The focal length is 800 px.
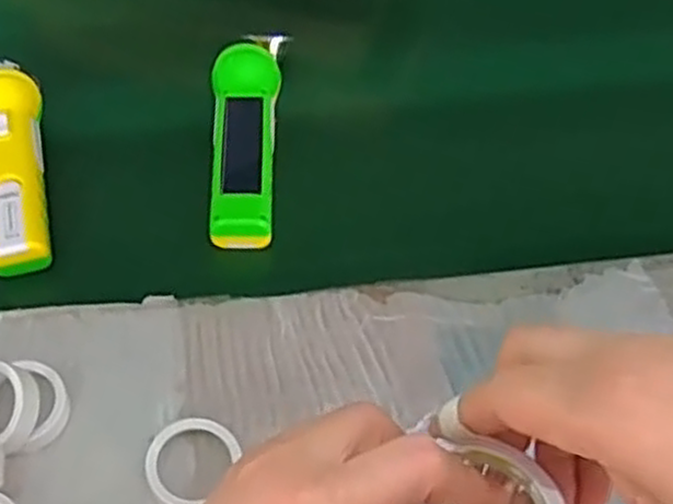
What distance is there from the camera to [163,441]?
1.421ft

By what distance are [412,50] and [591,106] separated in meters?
0.162

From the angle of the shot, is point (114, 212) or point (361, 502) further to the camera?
point (114, 212)

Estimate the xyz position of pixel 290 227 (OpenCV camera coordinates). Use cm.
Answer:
(-4.2, -2.1, 70.2)

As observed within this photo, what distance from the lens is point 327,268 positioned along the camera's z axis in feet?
2.235

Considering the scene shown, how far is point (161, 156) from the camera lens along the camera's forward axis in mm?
777

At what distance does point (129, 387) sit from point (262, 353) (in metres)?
0.082

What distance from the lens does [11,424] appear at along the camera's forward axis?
41.6 centimetres

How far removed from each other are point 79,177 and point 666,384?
0.657 meters

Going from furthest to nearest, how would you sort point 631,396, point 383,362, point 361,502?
point 383,362 → point 361,502 → point 631,396

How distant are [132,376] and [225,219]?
121 millimetres

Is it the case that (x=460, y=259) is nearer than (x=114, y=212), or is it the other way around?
(x=460, y=259)

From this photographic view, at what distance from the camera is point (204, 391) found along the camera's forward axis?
46.6 centimetres

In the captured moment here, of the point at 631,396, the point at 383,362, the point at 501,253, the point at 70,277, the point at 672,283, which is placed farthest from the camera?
the point at 70,277

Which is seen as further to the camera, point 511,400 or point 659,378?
point 511,400

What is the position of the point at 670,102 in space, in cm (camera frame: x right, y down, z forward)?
(25.4, -11.5, 65.8)

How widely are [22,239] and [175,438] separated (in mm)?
173

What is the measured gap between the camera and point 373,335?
1.630 feet

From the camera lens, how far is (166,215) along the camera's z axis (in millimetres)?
775

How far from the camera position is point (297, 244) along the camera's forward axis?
2.279 ft

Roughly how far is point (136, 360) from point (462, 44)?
0.414 meters

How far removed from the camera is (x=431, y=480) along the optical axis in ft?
0.827

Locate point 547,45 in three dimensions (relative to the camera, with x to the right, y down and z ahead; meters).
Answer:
(0.170, -0.169, 0.692)
